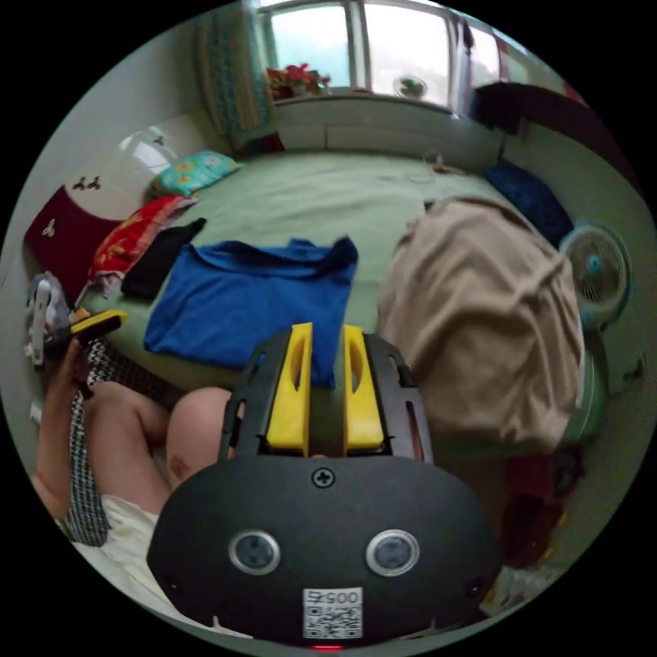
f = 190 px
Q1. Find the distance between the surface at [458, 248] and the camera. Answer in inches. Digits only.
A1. 7.3

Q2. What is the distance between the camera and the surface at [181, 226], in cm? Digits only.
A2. 56.9

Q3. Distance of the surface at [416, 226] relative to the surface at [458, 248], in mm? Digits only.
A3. 123

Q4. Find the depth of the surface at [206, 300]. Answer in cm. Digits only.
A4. 39.2

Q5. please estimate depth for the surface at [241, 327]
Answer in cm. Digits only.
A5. 34.4

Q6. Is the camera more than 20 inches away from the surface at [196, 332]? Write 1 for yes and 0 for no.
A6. 0

